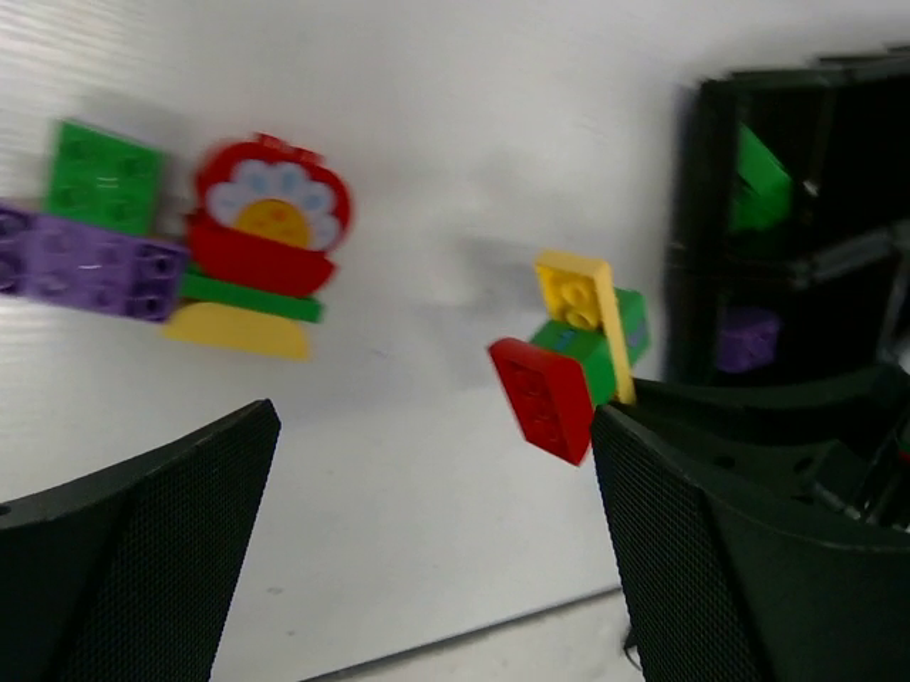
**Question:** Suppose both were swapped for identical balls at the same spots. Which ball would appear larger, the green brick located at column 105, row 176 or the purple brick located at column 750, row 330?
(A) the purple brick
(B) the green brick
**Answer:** (B)

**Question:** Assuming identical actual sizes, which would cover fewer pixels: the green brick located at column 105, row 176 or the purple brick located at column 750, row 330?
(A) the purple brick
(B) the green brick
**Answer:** (A)

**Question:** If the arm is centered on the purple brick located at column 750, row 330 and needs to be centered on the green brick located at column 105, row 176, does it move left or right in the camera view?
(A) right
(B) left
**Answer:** (B)

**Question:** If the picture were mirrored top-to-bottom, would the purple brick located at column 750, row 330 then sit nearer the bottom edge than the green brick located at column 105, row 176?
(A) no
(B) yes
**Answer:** (A)

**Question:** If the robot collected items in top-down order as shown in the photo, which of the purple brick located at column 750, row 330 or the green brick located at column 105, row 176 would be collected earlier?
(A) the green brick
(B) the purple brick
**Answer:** (A)

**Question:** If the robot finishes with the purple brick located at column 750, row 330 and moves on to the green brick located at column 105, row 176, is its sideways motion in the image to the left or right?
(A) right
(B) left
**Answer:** (B)

